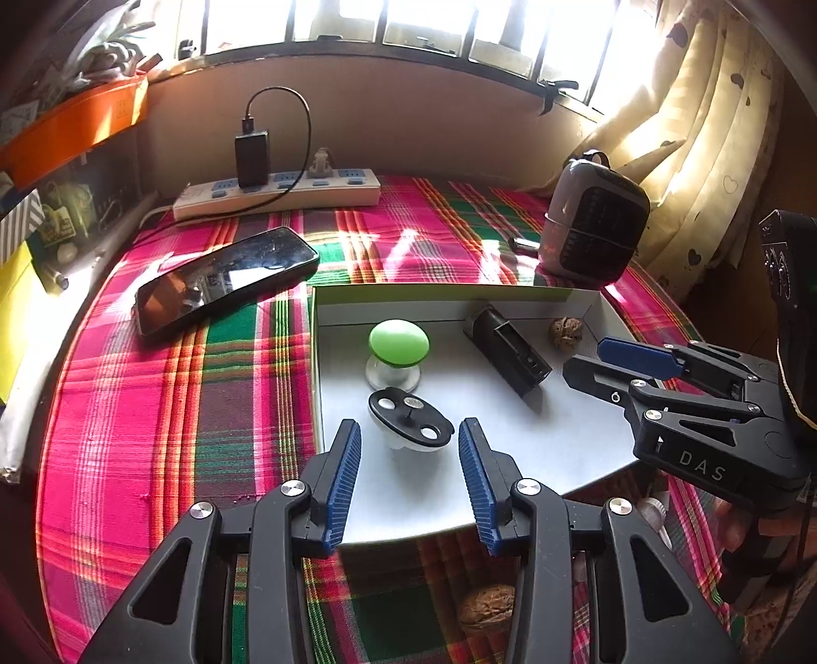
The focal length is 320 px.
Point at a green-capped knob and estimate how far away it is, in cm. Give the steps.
Pixel: (398, 344)
Edges: (368, 343), (428, 343)
Apparent size = 428 - 368 = 60 px
Actual size ~ 3.3 cm
Distance = focal length * actual size / apparent size = 320 * 3.3 / 60 = 17.6 cm
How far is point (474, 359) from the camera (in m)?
0.213
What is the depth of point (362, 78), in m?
0.341
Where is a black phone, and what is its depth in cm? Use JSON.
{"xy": [273, 261], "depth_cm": 23.5}
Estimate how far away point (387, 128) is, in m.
0.412
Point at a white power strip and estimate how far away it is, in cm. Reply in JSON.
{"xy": [350, 187], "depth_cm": 32.7}
